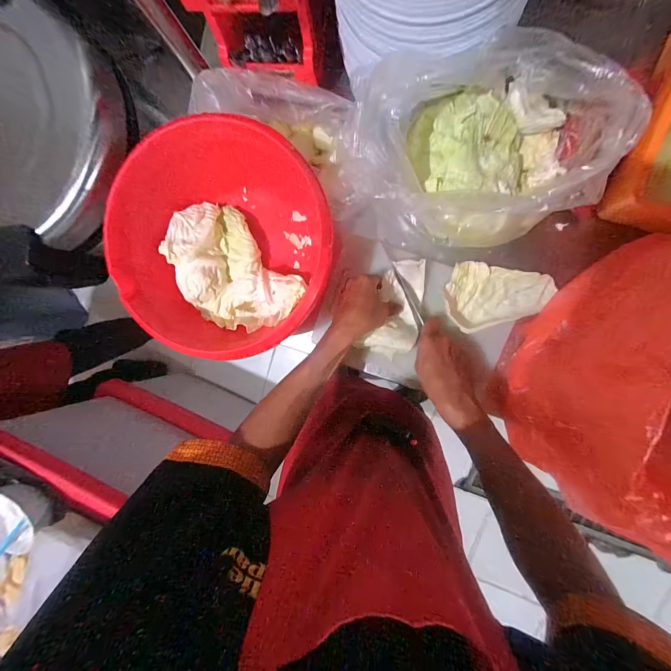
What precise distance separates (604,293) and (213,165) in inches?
22.13

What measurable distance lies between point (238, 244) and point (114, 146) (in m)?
0.212

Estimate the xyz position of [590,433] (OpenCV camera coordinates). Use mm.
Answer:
(298, 114, 336)

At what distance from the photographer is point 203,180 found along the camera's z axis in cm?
45.2

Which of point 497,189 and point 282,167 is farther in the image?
point 282,167

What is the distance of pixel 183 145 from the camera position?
1.338 ft

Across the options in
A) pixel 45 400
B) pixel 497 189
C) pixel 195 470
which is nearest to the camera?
pixel 195 470

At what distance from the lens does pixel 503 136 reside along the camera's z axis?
376 millimetres

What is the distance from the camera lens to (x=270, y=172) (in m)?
0.455

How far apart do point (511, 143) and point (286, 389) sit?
1.423 ft

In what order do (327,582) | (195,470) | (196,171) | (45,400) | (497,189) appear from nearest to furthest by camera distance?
(195,470) < (327,582) < (497,189) < (196,171) < (45,400)

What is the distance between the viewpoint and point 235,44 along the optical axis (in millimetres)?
405

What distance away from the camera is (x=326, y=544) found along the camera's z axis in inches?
13.82

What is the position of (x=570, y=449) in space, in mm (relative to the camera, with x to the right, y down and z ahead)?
(294, 143, 361)

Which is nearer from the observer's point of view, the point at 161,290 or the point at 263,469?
the point at 263,469

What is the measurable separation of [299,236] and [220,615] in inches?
18.91

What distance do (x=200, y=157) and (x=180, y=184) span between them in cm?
5.1

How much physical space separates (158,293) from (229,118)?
272mm

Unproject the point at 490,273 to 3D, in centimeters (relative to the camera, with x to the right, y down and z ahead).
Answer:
(23.5, -9.4, 43.7)

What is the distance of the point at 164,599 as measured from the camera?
0.808 feet

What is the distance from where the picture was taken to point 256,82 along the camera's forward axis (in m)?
0.389

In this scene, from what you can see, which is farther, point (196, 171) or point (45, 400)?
point (45, 400)

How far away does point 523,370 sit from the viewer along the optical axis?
41.9 centimetres
